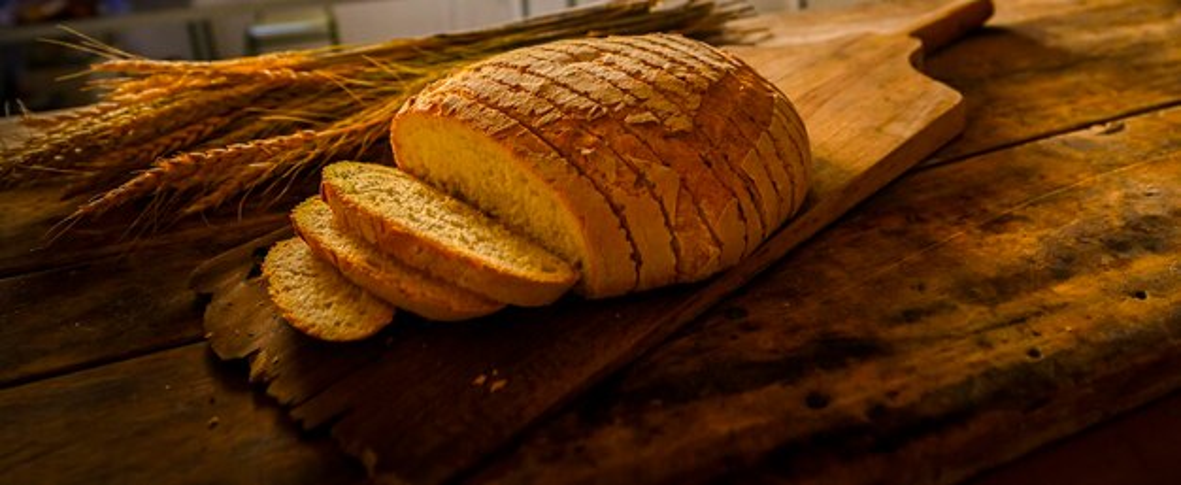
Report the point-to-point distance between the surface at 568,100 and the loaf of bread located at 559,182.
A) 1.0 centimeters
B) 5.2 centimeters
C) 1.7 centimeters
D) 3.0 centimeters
B
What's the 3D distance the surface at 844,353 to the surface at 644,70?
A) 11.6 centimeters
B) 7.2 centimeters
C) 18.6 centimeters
C
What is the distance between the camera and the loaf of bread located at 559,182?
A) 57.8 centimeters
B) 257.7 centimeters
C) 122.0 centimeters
A
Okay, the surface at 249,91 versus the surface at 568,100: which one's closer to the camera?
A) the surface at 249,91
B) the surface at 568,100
B
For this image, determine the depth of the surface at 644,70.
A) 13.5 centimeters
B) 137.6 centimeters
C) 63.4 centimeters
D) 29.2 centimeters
C
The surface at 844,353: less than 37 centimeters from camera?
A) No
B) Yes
A
